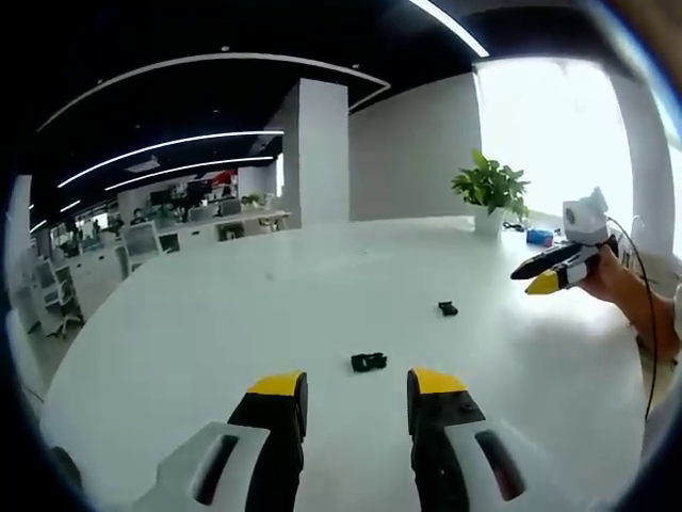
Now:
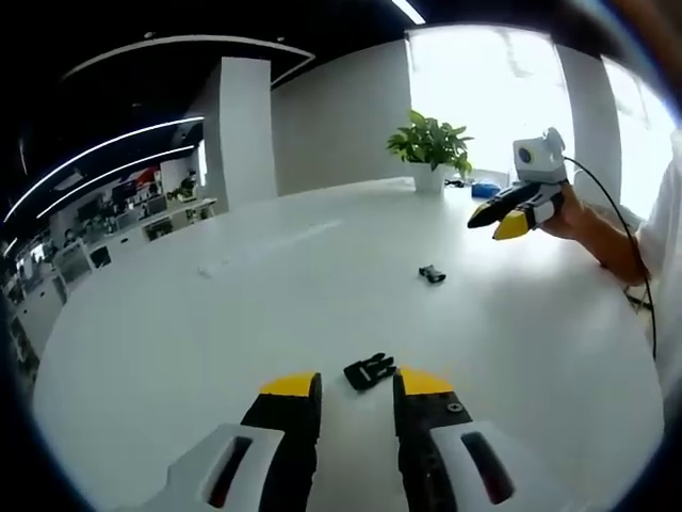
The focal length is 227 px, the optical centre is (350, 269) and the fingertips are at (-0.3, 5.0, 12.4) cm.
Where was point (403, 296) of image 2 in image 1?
[417, 323]
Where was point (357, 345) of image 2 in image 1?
[367, 345]
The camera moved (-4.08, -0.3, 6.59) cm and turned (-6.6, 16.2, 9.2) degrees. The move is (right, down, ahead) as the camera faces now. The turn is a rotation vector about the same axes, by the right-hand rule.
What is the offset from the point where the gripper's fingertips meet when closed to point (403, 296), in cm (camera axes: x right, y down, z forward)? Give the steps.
Same point in image 1: (417, 323)
Lens distortion: too large to triangulate
Depth by eye: about 21.9 cm
Right of the camera = (x - centre x) * depth / focal length = (403 - 350) * 21.9 / 227 = 5.1 cm
Down from the camera = (y - centre y) * depth / focal length = (296 - 269) * 21.9 / 227 = 2.6 cm
From the fingertips = (right, down, depth) - fingertips = (5.1, 2.6, 21.9) - (-0.3, 5.0, 12.4) = (5.4, -2.4, 9.5) cm
Between the fingers? no
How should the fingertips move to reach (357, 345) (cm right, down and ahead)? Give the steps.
Same point in image 1: (367, 345)
Lens distortion: small
With the camera's turn undone = (367, 345) rotated by (6.6, -16.2, -9.2) degrees = (313, 319)
Parallax in x = 313 - 357 = -44 px
Pixels from centre = 313 - 350 = -37 px
Depth = (focal length * move right - pixels from centre * move ahead) / parallax = (227 * (-4.08) - (-37) * 6.59) / (-44) = (-926.16 - (-243.83)) / (-44) = -682.33 / (-44) = 15.5 cm
Right of the camera: about 0.5 cm
Down from the camera: about 5.4 cm
From the fingertips = (right, down, depth) - fingertips = (0.5, 5.4, 15.5) - (-0.3, 5.0, 12.4) = (0.8, 0.4, 3.1) cm
Between the fingers? no
